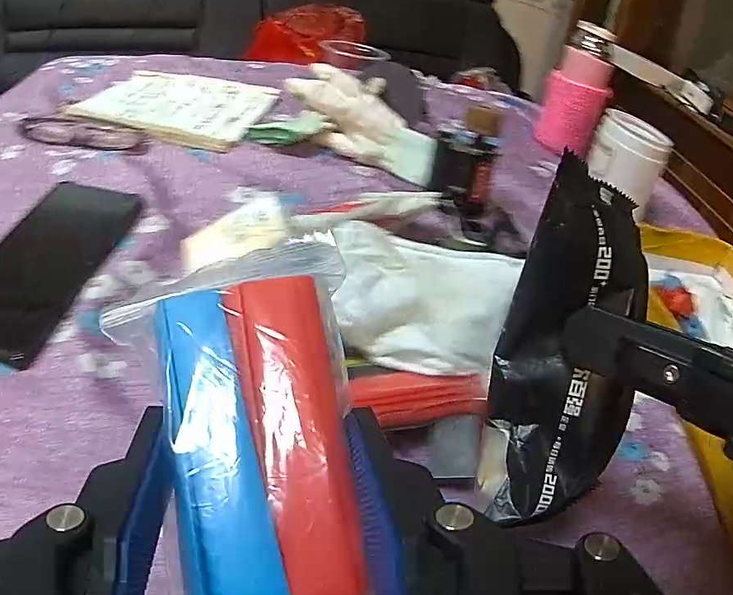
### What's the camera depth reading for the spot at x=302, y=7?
1267 mm.

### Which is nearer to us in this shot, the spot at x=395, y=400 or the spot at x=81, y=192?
The spot at x=395, y=400.

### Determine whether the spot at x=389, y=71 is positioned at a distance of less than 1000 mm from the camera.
Yes.

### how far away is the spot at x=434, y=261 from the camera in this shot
276 mm.

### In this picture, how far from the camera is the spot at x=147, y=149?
414 mm.

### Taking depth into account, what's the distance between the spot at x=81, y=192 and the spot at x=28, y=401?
185 mm.

